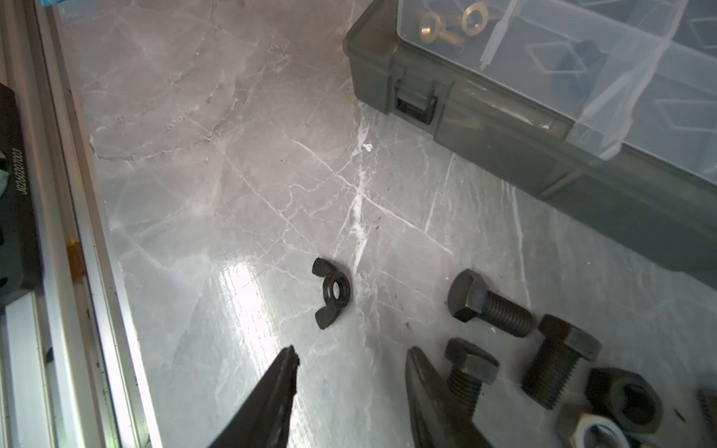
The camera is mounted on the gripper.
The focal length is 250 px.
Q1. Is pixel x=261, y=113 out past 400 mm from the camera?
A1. no

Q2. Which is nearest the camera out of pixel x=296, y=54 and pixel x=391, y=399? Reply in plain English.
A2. Pixel x=391, y=399, by the look of it.

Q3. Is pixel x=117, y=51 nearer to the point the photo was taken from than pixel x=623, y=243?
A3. no

